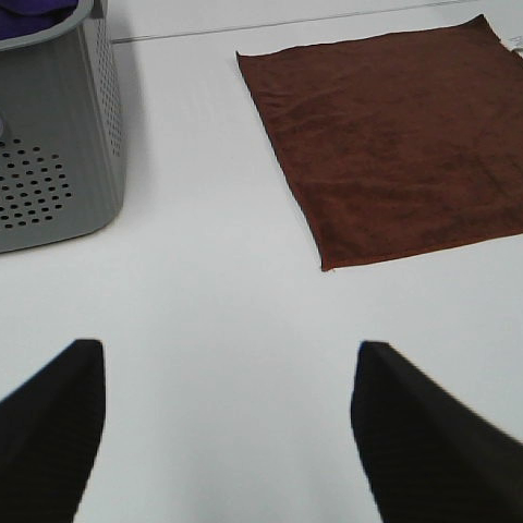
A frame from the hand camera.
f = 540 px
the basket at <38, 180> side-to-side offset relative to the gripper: 14.3cm to the left.
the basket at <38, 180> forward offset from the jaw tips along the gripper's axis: 30.4cm.
